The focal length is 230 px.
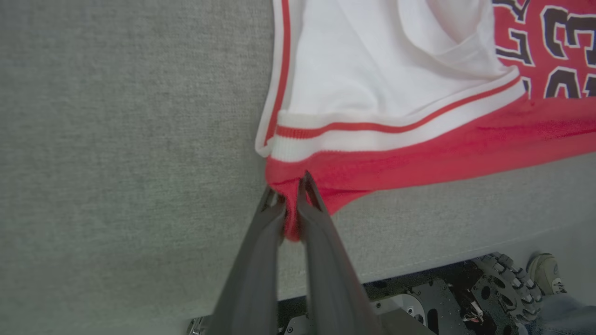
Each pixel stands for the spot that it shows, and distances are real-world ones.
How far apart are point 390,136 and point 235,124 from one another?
0.277 ft

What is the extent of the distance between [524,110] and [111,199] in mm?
255

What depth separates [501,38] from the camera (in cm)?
14.8

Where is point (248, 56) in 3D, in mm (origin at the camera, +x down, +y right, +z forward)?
(-51, -24, 111)

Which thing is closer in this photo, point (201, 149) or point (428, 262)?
point (201, 149)

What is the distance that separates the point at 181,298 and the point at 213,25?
13.8 cm

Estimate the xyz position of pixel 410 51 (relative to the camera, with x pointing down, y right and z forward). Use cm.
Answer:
(-6.4, 6.6, 13.1)

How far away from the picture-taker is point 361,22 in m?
0.124

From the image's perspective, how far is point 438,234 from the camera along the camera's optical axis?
0.513 ft

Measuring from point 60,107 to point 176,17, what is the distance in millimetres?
65

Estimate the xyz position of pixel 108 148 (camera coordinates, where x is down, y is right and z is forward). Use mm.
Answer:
(-5, -85, 101)

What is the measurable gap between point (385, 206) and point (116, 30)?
16.7 centimetres

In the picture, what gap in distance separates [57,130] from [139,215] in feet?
0.166

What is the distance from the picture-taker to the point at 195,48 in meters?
0.106

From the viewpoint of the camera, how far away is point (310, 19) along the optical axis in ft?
0.370

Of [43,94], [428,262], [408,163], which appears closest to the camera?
[43,94]

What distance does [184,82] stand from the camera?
0.105 metres

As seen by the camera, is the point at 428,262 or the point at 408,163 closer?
the point at 408,163

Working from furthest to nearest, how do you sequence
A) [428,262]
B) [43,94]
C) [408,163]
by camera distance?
[428,262] → [408,163] → [43,94]

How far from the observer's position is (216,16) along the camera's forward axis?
0.107m

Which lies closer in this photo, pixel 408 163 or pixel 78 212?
pixel 78 212

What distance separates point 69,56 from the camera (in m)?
0.095

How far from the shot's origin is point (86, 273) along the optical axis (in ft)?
0.343
